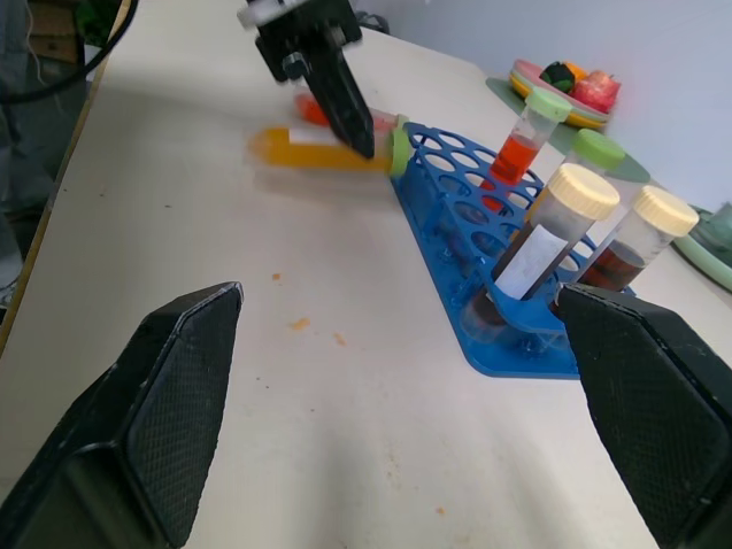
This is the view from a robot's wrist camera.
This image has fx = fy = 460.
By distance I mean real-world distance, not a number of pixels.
est. distance the spot at (519, 179) to the spot at (331, 66) = 0.204 m
camera depth of the spot at (189, 389) = 0.071 m
depth to the spot at (505, 412) = 0.248 m
Distance (the spot at (551, 345), the spot at (189, 389)) = 0.268 m
deeper object, the spot at (519, 179) vs the spot at (331, 66) = the spot at (519, 179)
depth of the spot at (403, 503) = 0.190 m
the spot at (505, 412) ↔ the spot at (506, 477) distance = 0.039 m
sensor-to-spot at (506, 477) distance = 0.216 m
